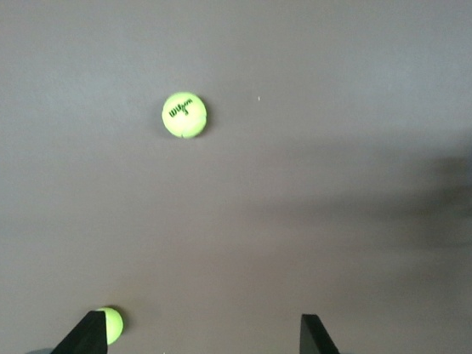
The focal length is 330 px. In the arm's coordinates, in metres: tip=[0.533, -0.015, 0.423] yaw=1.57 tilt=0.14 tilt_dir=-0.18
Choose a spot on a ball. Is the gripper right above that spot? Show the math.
Ball: pixel (184, 112)
Spot straight below the gripper: (224, 188)
Gap right in the picture ≈ -0.055 m
Gap up in the picture ≈ 0.127 m
Picture right, in the arm's axes = (cos(yaw), sin(yaw)) = (cos(1.57), sin(1.57)) = (0.001, 1.000)
Picture up, in the arm's axes = (-sin(yaw), cos(yaw)) = (-1.000, 0.001)
Move = gap right * picture right + gap up * picture up = -0.055 * (0.001, 1.000) + 0.127 * (-1.000, 0.001) = (-0.127, -0.055) m
Goal = tip + move = (0.533, -0.015) + (-0.127, -0.055) = (0.406, -0.070) m
Length of the move = sqrt((-0.127)^2 + (-0.055)^2) = 0.138 m
Lined up (within 0.02 m)? 0.138 >= 0.02, so no
